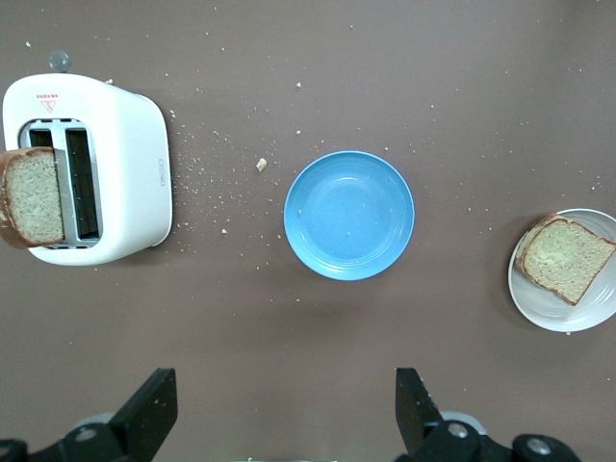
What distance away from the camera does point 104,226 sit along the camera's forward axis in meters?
0.435

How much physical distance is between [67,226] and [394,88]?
0.478 m

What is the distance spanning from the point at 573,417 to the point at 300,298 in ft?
1.685

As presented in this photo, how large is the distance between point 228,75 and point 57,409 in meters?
0.649

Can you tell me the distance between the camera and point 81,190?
44.0 centimetres

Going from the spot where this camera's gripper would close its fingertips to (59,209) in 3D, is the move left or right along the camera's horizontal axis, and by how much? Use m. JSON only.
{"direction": "left", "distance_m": 0.285}

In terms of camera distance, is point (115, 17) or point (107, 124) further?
point (115, 17)

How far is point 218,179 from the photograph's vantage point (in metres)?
0.585

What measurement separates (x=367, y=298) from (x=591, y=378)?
1.334ft

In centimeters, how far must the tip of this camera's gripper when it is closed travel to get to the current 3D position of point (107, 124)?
38.9

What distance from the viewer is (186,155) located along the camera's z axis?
579mm

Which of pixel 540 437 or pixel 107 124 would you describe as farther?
pixel 107 124

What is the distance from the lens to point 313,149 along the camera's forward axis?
0.574m

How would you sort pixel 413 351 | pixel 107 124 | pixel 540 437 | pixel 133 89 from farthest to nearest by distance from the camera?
pixel 413 351, pixel 133 89, pixel 107 124, pixel 540 437

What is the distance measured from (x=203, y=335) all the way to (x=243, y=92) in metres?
0.398

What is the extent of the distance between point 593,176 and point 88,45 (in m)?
0.796

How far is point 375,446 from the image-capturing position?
656mm

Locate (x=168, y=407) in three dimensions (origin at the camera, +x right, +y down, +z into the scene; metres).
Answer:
(-0.055, 0.066, 0.142)

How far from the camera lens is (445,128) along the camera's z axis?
0.565 metres

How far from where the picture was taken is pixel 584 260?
564 mm

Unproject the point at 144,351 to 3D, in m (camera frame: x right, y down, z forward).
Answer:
(-0.285, 0.200, 0.637)

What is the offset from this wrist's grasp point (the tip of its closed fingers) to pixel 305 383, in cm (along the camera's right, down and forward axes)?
(0.1, 19.3, 47.5)

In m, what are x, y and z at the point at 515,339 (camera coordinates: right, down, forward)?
(0.341, 0.174, 0.617)

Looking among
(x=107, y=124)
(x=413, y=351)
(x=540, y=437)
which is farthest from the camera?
(x=413, y=351)

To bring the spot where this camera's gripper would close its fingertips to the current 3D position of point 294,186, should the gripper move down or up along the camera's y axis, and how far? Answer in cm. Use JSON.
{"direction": "up", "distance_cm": 13.5}

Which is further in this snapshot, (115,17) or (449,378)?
(449,378)

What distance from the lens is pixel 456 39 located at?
0.544 m
